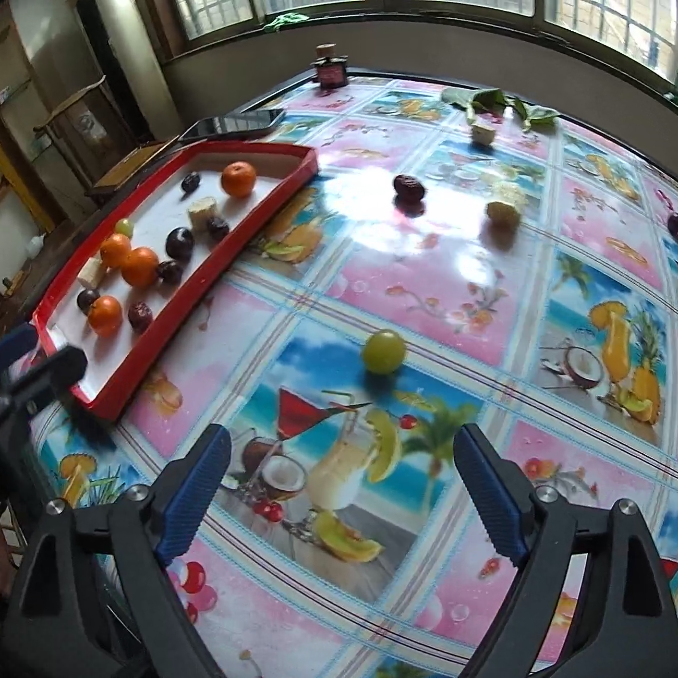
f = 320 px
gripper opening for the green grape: 0.02 metres
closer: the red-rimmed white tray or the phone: the red-rimmed white tray
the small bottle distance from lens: 0.41 metres
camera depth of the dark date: 0.23 metres
